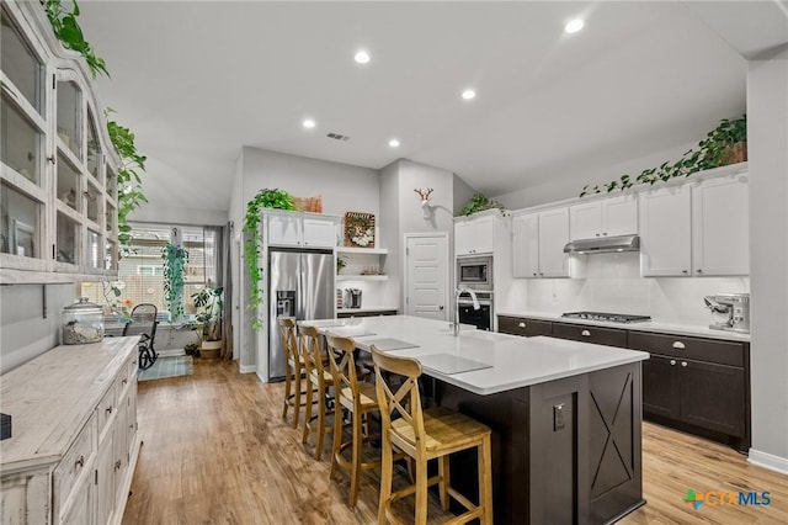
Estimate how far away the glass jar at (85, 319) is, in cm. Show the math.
Edge pixels: (82, 298), (82, 344)
Actual span ≈ 31.7 cm
Span in pixels = 344 - 298 = 46 px
Focal length ≈ 370 px
Depth = focal length * actual span / span in pixels = 370 * 31.7 / 46 = 255.0 cm
